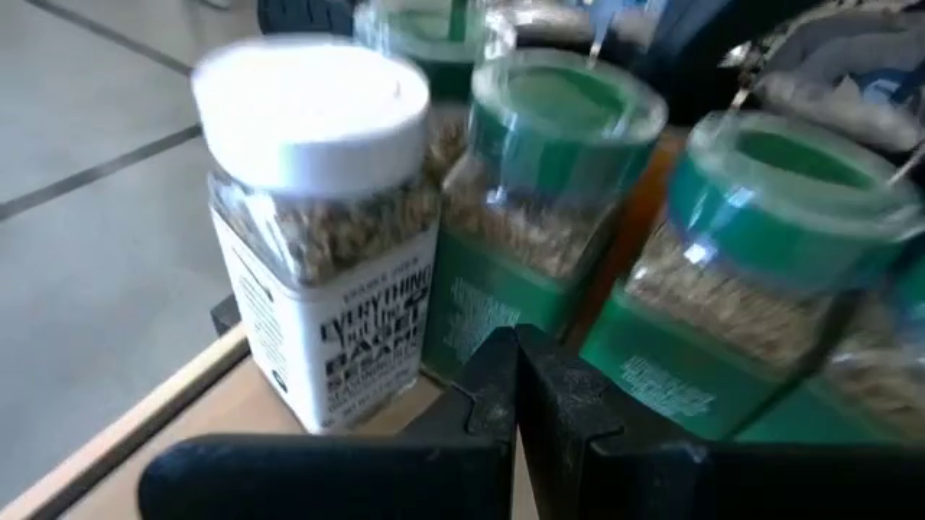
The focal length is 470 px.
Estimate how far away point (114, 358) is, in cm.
105.1
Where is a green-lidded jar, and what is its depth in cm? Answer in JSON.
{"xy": [567, 123], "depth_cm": 9.4}
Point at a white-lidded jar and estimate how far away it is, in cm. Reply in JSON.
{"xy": [312, 106], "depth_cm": 8.3}
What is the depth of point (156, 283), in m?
1.224
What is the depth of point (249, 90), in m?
0.084
